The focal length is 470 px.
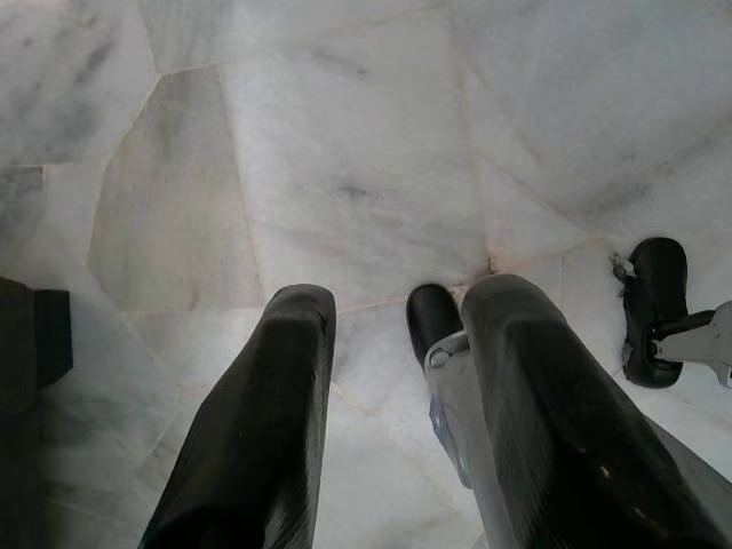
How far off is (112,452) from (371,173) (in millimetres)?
562

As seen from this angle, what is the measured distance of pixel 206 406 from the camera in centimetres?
7.1

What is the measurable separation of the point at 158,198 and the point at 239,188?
0.12m

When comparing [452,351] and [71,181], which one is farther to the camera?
[71,181]

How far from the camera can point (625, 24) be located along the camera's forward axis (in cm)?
57.1

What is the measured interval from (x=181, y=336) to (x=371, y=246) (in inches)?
11.84

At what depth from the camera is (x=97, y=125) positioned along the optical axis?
640 millimetres

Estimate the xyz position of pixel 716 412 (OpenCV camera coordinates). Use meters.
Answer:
(0.454, 0.183, 0.595)

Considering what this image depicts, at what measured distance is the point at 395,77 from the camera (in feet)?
1.96

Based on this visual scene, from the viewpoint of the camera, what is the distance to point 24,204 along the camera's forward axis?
658mm

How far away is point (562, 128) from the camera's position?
1.930ft

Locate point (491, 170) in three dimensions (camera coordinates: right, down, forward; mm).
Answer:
(160, -132, 599)

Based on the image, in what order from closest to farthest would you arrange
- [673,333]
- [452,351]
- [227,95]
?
[452,351] < [673,333] < [227,95]

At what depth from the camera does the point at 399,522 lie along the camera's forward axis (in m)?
0.65

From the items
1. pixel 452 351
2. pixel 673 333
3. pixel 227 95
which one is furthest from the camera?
pixel 227 95

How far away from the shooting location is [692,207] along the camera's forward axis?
1.910ft

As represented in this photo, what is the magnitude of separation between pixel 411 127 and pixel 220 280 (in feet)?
1.10

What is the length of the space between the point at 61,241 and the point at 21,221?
0.215ft

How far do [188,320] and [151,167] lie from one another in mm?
221

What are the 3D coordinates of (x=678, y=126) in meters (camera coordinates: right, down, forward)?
(0.392, -0.185, 0.577)

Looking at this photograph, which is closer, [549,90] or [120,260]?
[549,90]

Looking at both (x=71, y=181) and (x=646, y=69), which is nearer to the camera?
(x=646, y=69)

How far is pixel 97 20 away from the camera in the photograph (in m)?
0.63
